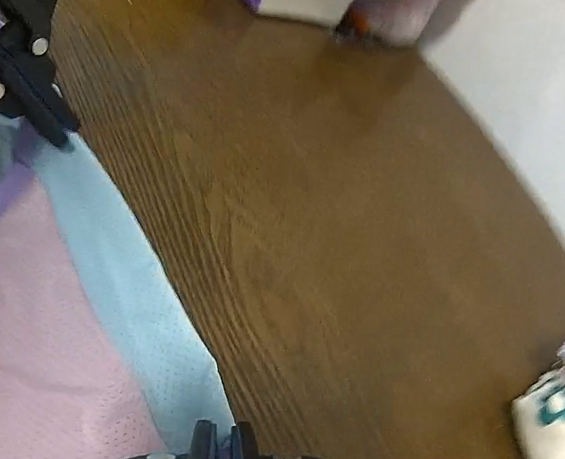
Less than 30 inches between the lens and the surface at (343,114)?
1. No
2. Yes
2. Yes
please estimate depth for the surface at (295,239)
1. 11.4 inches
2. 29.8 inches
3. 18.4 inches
1. 11.4 inches
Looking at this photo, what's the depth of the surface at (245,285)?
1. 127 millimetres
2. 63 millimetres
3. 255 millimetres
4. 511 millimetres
3. 255 millimetres
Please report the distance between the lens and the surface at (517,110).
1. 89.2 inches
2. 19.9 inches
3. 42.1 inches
2. 19.9 inches
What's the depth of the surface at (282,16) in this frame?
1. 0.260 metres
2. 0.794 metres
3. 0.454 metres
3. 0.454 metres
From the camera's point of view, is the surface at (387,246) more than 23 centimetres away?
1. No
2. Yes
2. Yes
